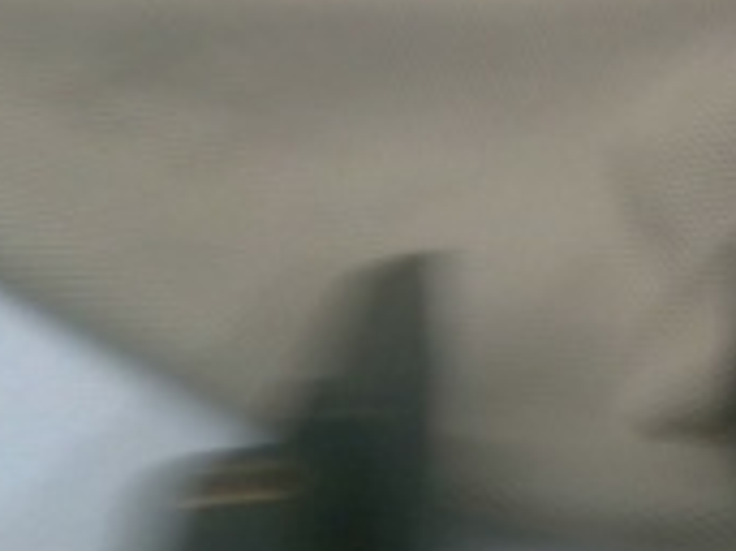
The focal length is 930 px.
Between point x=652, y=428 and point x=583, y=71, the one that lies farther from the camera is point x=583, y=71.
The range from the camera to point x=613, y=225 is 10.2 cm.
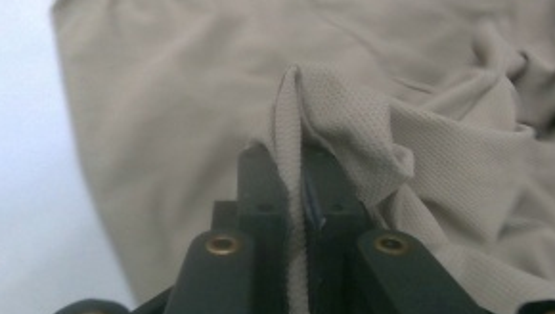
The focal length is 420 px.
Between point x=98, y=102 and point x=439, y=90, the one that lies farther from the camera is point x=439, y=90.
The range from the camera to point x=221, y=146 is 18.5 cm.
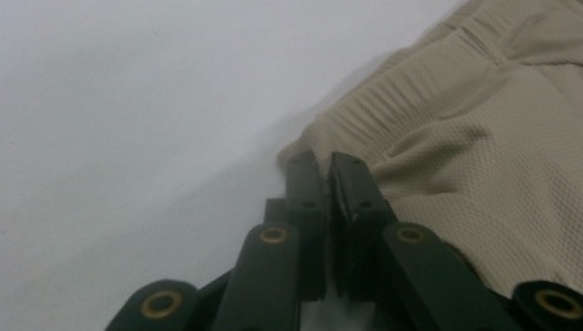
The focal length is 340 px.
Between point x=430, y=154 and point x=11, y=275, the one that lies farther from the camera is point x=430, y=154.
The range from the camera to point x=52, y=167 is 10.3 cm.
